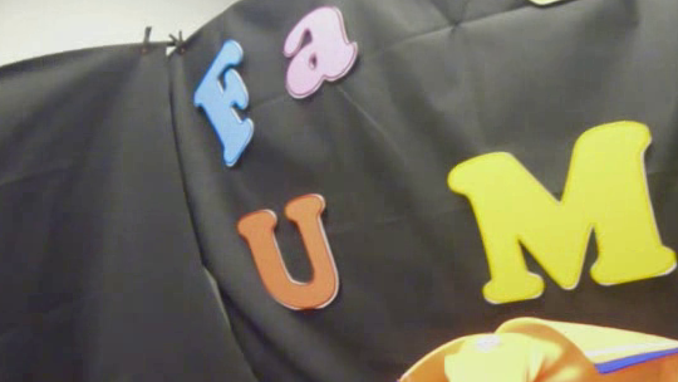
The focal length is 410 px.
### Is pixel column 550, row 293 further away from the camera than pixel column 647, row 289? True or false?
True.

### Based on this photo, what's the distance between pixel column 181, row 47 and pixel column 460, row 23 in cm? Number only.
95.8

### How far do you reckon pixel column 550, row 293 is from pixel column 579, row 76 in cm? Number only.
44.1

